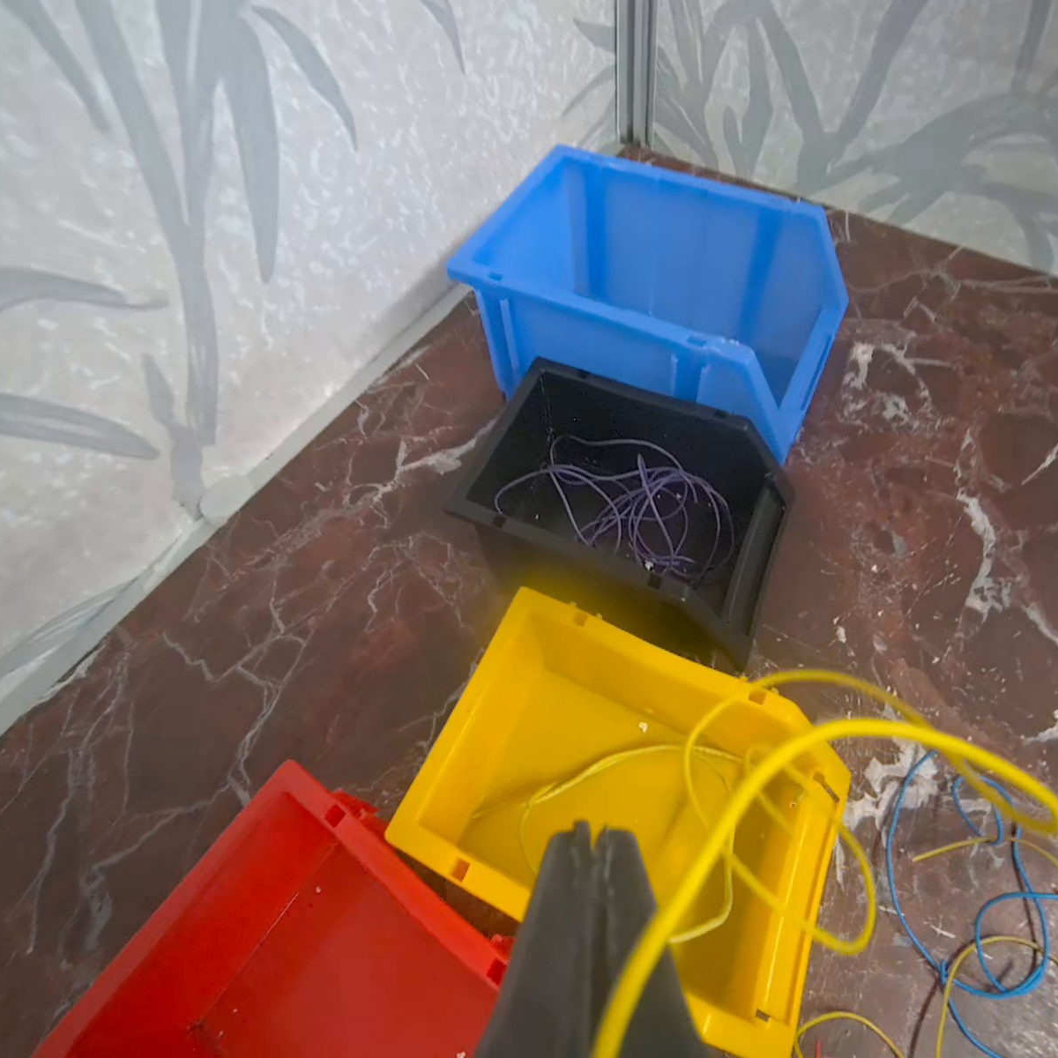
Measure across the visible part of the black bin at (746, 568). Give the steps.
True size: about 18.2 cm
Opposite edges: (490, 428), (769, 560)
Size in pixels = sqrt((769 - 490)^2 + (560 - 428)^2) = 309 px
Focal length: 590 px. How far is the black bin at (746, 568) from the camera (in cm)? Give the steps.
Depth = focal length * true size / size in pixels = 590 * 18.2 / 309 = 34.8 cm
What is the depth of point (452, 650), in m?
0.37
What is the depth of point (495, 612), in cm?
37.8
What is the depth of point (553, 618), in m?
0.29
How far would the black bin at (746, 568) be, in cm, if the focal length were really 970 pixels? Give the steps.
Depth = focal length * true size / size in pixels = 970 * 18.2 / 309 = 57.1 cm
